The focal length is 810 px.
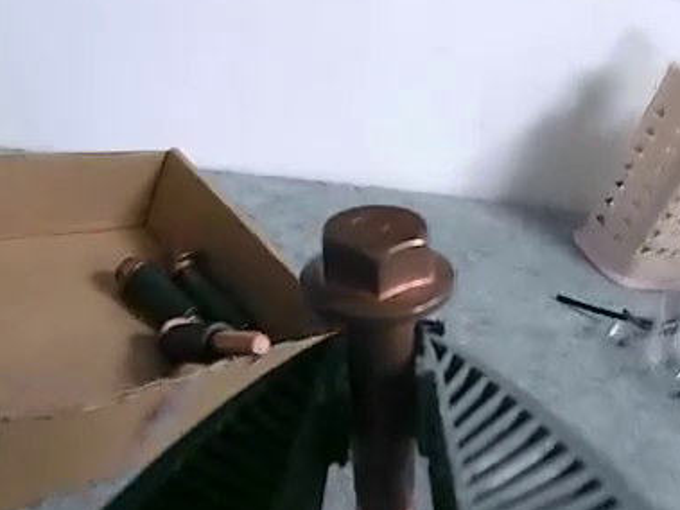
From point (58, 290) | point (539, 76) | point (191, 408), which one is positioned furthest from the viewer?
point (539, 76)

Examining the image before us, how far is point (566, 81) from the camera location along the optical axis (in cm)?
62.2

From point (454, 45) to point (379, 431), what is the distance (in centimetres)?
47.9

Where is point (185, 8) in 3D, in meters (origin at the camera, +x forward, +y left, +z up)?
(0.471, 0.088, 0.142)

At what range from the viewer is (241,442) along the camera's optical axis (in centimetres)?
10.6

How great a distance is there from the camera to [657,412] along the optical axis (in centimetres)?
47.7

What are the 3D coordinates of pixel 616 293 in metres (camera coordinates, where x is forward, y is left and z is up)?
(0.601, -0.209, -0.029)

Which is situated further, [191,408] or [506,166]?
[506,166]

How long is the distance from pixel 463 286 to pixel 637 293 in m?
0.175

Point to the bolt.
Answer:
(375, 272)

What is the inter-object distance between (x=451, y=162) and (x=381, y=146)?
0.222ft

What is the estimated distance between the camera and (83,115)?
0.485 meters

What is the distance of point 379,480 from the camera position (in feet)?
0.414

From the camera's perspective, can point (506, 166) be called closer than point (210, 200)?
No

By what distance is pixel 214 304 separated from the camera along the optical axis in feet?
1.272

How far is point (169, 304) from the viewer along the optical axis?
37.4cm

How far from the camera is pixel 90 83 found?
476 mm

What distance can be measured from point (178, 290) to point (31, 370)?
75 millimetres
